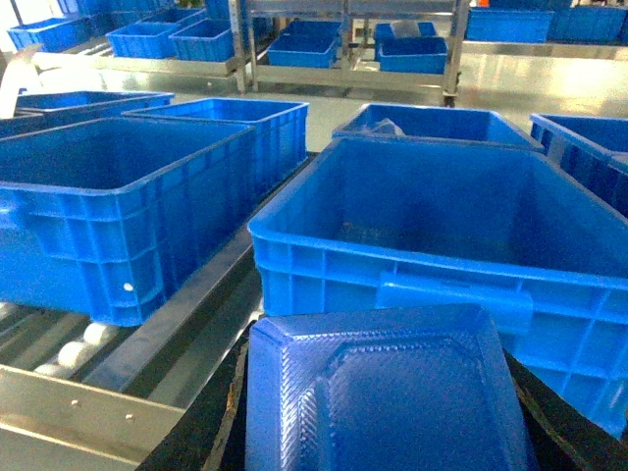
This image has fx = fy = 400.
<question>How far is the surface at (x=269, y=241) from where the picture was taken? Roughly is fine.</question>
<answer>Around 304 mm.</answer>
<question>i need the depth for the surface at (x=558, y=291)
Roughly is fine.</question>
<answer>About 262 mm.</answer>
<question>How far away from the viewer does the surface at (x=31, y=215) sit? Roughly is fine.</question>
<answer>Depth: 404 mm.</answer>
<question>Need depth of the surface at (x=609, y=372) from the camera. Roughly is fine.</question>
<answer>Somewhere near 281 mm.</answer>
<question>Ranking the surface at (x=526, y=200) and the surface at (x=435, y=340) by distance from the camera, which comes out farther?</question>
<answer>The surface at (x=526, y=200), by depth.</answer>
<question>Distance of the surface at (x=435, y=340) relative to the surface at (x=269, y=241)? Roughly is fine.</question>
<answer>I get 246 mm.</answer>
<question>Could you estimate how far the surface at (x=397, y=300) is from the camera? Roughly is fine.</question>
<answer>Its depth is about 277 mm.</answer>
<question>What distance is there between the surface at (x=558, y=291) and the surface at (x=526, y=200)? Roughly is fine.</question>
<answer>roughly 396 mm</answer>
